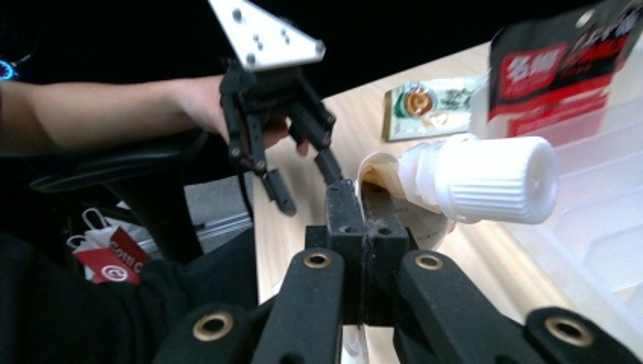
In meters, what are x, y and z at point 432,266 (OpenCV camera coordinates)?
(0.024, 0.018, 0.071)

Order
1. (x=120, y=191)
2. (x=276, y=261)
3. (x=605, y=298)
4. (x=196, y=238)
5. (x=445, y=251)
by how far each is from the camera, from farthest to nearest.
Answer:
(x=196, y=238) > (x=120, y=191) > (x=276, y=261) > (x=445, y=251) > (x=605, y=298)

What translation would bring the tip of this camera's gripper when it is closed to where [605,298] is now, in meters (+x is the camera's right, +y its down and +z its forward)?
(0.134, 0.052, 0.052)

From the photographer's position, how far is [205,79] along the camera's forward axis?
1.119ft

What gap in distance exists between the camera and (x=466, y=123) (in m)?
0.381

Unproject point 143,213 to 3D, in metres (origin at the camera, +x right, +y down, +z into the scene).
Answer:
(-0.248, 0.044, 0.459)

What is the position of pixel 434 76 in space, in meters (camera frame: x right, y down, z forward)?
(0.173, -0.161, 0.501)

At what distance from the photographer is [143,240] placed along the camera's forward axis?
1291 millimetres

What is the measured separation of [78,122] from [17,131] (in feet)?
0.210

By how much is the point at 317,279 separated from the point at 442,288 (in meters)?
0.024

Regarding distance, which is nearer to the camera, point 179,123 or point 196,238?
point 179,123

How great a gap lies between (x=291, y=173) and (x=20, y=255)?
262 millimetres

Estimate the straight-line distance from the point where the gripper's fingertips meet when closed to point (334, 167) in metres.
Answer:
0.187

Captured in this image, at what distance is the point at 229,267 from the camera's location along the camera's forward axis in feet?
1.186

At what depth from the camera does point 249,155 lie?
270mm

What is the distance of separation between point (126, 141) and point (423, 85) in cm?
38.8

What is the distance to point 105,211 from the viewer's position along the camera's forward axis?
1079mm

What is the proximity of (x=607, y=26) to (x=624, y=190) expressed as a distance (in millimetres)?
114

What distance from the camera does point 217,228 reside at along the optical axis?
134.5 cm

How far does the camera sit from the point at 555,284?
21.6 cm

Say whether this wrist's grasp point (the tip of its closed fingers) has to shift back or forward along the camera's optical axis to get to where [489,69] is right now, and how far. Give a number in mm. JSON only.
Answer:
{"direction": "forward", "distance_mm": 107}

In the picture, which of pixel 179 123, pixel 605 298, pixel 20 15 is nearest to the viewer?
pixel 605 298

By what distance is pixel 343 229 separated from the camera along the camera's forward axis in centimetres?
8.2

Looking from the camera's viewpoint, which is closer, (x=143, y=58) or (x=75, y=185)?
(x=75, y=185)

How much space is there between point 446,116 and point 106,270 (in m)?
1.140

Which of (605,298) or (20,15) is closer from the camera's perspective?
(605,298)

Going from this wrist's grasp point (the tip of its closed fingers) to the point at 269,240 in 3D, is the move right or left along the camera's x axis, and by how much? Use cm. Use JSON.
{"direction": "left", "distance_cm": 6.0}
